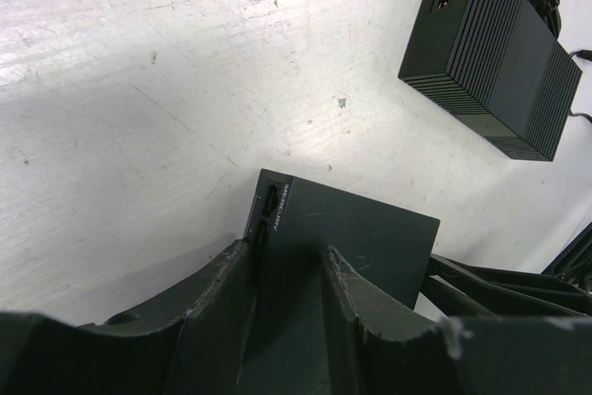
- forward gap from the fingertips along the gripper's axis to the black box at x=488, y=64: 10 cm
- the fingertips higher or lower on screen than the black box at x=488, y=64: lower
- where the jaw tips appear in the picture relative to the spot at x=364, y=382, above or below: above
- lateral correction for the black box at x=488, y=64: right by 10 cm
